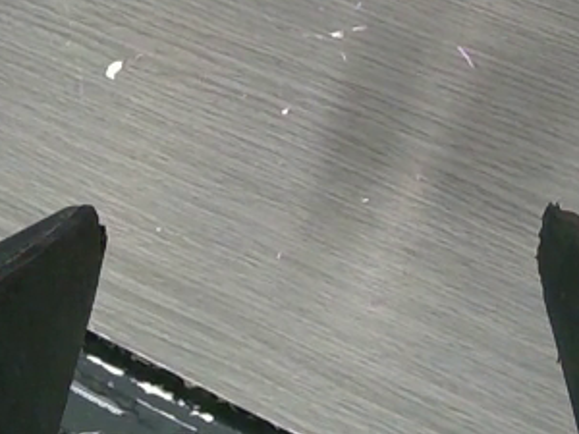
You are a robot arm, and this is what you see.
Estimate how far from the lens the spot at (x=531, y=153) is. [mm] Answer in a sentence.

In this image, the depth of the spot at (x=531, y=153) is roughly 288 millimeters.

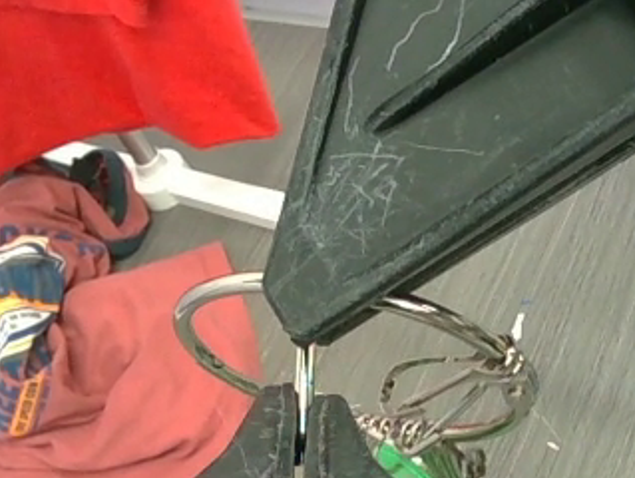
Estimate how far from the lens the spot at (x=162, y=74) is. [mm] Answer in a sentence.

In this image, the depth of the spot at (x=162, y=74) is roughly 592 millimeters.

